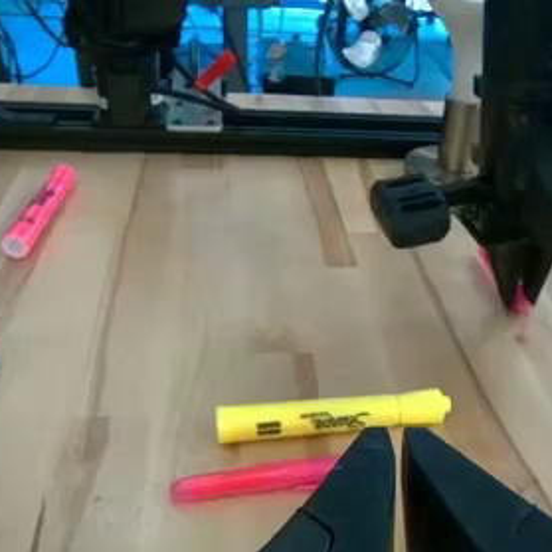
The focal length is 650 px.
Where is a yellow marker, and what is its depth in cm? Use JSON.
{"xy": [295, 418], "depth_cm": 31.7}
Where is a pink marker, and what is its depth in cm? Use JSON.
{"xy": [22, 236], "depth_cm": 43.1}
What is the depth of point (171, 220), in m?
0.494
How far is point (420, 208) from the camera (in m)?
0.359
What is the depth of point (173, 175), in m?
0.560
